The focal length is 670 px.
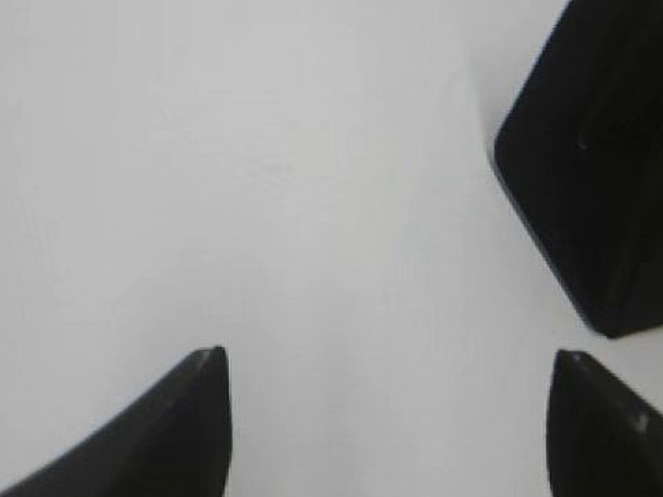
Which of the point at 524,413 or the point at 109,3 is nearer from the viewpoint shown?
the point at 524,413

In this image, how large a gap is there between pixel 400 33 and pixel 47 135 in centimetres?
28.0

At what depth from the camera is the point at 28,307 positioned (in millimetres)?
370

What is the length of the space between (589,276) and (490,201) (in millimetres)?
88

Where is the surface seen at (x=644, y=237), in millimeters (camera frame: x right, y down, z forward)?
(162, -6, 342)

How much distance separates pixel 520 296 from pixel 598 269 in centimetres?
4.8

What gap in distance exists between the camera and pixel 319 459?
0.333 metres

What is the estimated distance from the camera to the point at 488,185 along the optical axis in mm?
454

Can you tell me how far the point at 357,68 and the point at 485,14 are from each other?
0.149 m

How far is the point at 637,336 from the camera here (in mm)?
384

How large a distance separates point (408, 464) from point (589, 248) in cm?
15.8

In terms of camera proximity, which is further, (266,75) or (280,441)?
(266,75)

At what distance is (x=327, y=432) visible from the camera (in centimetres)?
34.1

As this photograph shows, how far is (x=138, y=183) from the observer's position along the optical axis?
428 mm

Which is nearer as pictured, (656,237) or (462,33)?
(656,237)

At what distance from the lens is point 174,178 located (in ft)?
1.418

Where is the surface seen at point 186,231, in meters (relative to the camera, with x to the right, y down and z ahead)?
(-0.085, -0.010, 0.408)

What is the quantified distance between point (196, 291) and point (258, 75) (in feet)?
0.632

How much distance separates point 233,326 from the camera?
375 millimetres

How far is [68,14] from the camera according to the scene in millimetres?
524

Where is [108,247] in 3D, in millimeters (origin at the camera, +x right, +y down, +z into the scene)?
(-127, -1, 397)
